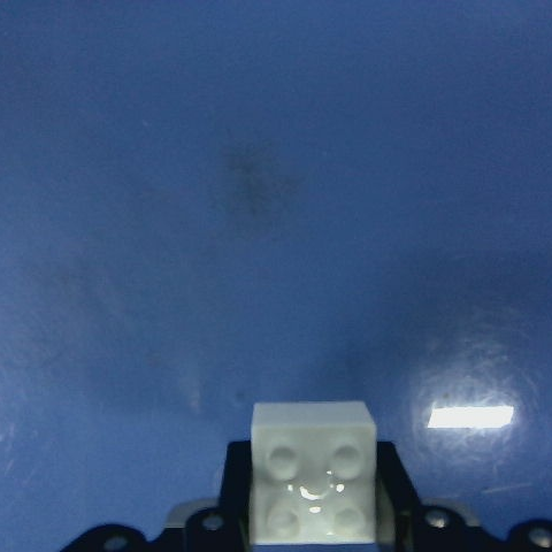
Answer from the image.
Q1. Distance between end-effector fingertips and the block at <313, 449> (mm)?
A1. about 36 mm

